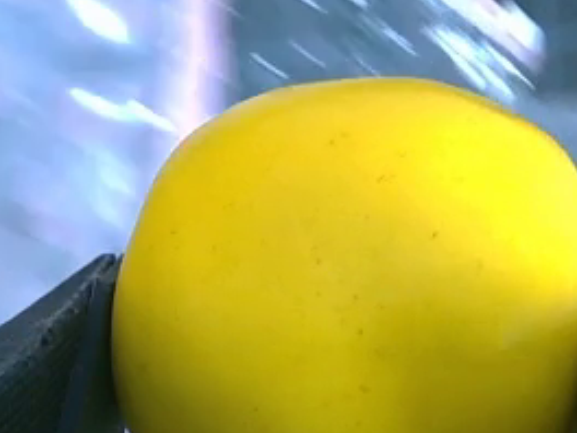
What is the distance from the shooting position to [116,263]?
0.14 meters

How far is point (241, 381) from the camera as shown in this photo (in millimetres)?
108

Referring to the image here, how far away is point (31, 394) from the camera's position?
0.323ft

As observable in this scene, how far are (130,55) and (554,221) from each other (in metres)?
0.23

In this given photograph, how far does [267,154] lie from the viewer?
113 mm

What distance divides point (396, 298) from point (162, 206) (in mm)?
35

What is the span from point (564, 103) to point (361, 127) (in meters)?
0.35

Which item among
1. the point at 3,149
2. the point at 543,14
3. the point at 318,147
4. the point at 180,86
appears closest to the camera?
the point at 318,147

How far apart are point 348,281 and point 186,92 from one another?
0.22m

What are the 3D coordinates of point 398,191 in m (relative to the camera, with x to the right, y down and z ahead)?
(0.014, -0.003, 0.106)

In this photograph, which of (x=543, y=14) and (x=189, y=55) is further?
(x=543, y=14)

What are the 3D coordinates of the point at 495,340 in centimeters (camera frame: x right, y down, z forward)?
(2.6, 1.5, 10.5)

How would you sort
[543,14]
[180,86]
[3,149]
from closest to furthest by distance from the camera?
1. [3,149]
2. [180,86]
3. [543,14]

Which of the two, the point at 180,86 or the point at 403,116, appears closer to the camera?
the point at 403,116

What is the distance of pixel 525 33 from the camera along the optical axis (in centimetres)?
41.9

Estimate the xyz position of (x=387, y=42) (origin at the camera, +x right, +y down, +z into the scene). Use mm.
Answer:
(45, -78, 381)

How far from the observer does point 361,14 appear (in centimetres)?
37.3

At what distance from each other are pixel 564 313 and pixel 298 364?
0.04 m

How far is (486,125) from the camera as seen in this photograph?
115 millimetres

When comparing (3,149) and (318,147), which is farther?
(3,149)

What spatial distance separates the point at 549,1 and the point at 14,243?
0.29m

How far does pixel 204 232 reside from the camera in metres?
0.11

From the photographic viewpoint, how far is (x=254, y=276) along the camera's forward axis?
10.7cm
